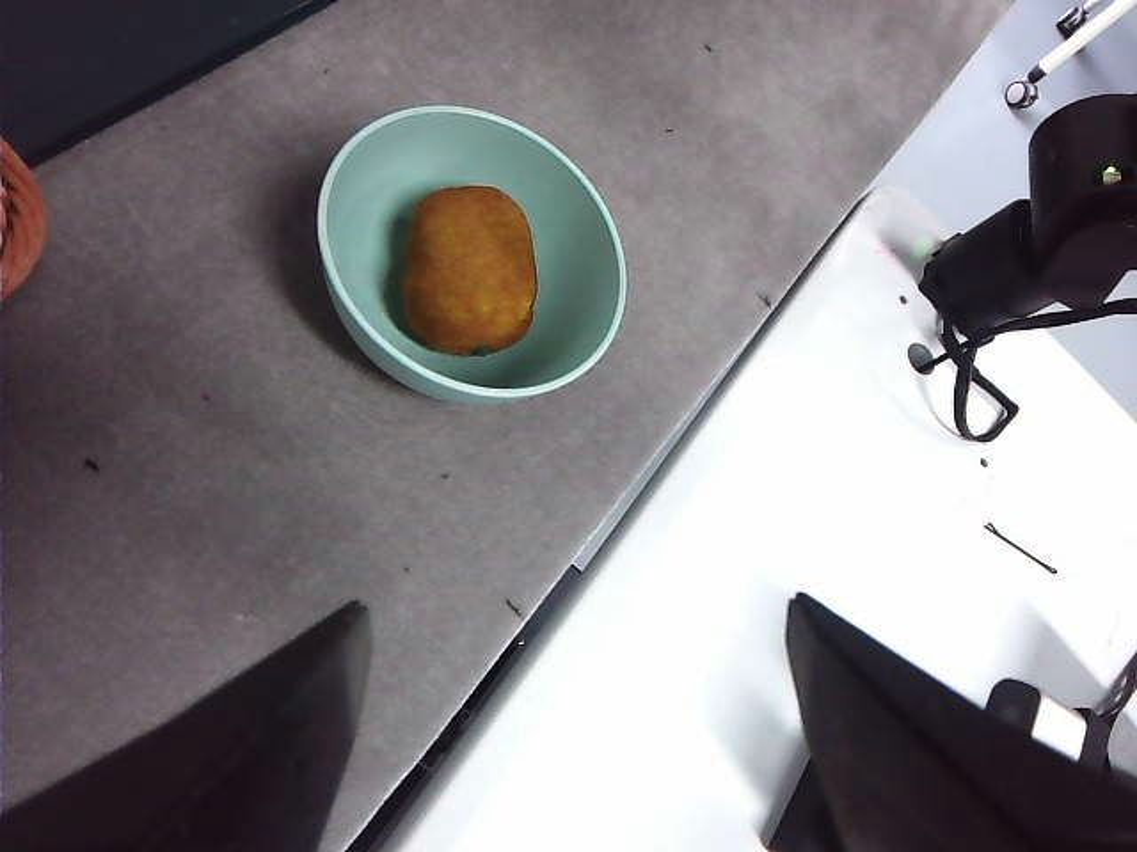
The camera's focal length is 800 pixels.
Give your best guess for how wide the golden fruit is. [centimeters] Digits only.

5.2

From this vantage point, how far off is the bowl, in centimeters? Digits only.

33.0

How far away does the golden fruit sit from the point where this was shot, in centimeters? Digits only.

31.0

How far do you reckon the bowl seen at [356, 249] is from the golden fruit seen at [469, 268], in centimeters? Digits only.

5.4

